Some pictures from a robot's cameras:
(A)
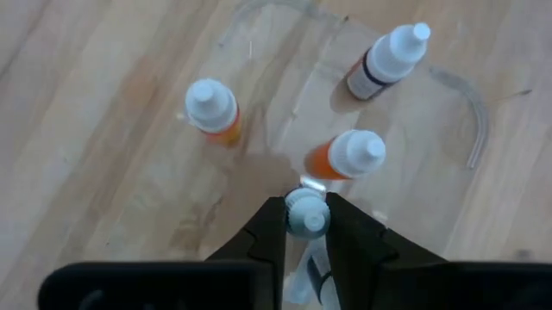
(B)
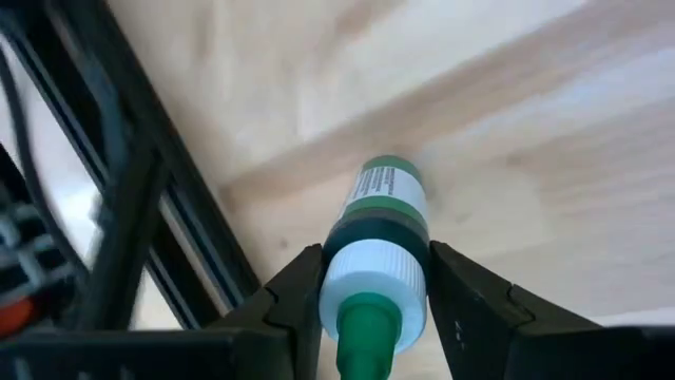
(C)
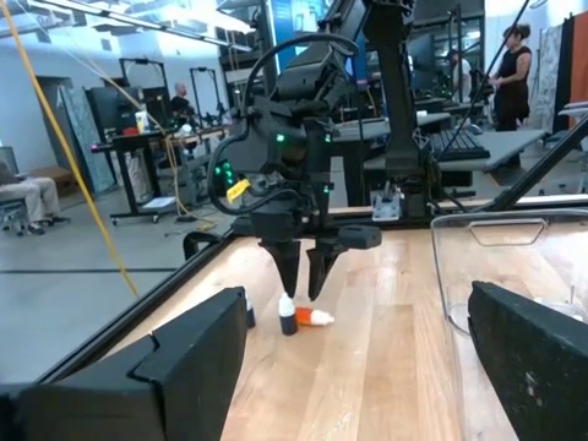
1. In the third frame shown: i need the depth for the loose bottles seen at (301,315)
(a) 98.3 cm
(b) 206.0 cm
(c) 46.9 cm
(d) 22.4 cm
(c)
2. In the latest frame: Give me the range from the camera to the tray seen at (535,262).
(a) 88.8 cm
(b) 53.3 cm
(b)
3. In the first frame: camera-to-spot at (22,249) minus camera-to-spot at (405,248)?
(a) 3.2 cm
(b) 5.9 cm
(b)
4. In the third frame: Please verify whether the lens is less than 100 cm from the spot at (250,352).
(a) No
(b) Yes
(b)
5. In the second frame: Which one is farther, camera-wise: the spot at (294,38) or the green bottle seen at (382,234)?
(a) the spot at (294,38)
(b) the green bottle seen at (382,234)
(a)
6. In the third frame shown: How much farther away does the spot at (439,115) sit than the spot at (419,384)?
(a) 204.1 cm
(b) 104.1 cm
(b)
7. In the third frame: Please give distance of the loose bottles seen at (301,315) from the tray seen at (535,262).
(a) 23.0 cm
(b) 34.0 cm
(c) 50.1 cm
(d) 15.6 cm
(b)
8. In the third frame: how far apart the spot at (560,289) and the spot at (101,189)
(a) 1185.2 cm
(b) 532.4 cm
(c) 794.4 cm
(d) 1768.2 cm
(b)
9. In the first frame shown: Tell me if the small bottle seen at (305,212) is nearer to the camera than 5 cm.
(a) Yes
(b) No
(b)
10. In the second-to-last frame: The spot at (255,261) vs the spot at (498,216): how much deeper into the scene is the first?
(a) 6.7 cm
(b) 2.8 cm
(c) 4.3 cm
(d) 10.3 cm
(a)
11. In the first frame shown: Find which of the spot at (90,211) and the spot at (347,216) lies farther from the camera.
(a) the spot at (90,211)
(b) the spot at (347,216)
(a)
